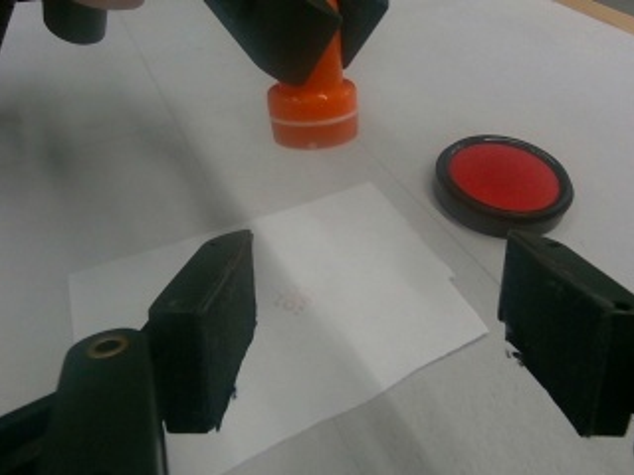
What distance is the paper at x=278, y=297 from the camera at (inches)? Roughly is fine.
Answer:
7in
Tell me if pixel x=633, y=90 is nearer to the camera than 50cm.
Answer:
yes
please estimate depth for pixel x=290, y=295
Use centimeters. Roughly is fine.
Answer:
18cm
